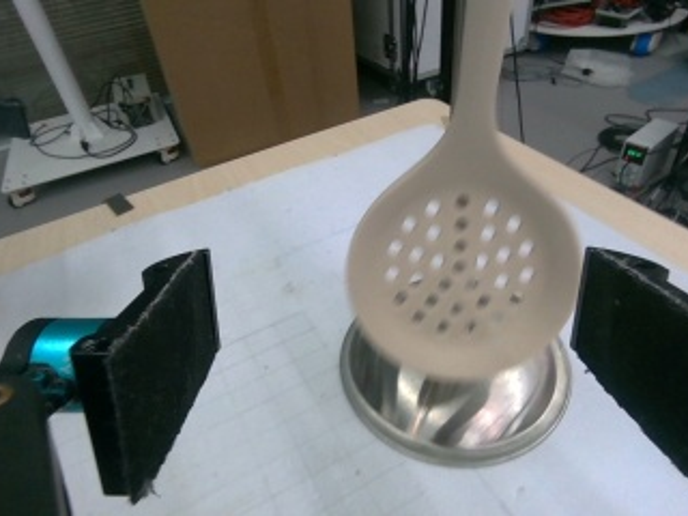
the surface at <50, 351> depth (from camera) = 71 mm
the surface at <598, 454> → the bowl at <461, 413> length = 75 mm
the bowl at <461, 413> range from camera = 275 mm
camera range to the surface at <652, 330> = 77 mm
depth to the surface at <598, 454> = 253 mm
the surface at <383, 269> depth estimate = 222 mm
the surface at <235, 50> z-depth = 1726 mm
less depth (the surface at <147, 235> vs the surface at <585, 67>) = The surface at <147, 235>
